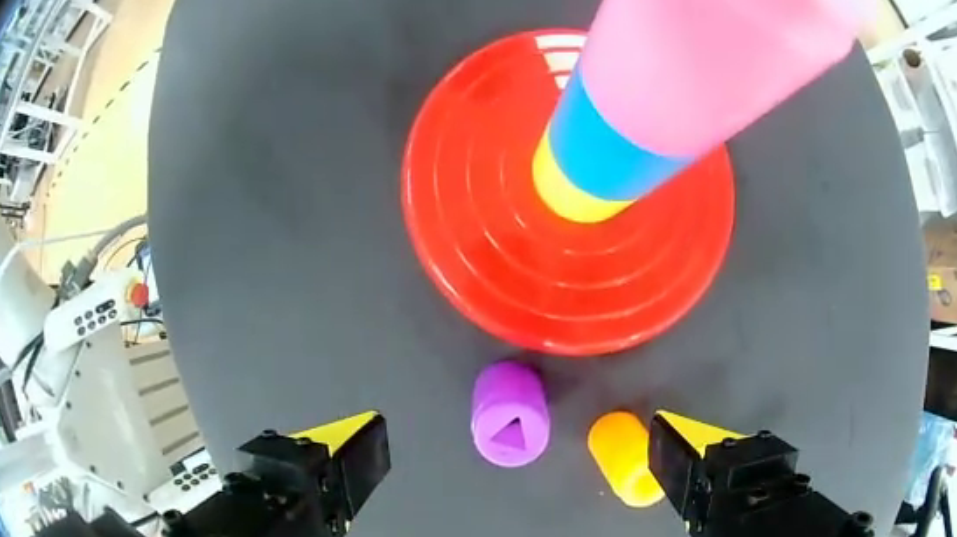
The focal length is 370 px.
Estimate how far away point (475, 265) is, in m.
0.161
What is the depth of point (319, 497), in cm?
6.0
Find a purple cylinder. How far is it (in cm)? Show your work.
Position in the image: (511, 408)
Endpoints: (471, 415), (550, 415)
Apparent span = 550 - 471 = 79 px
Physical span ≈ 3.1 cm
Depth = focal length · physical span / apparent span = 370 · 3.1 / 79 = 14.5 cm
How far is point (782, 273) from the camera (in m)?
0.198
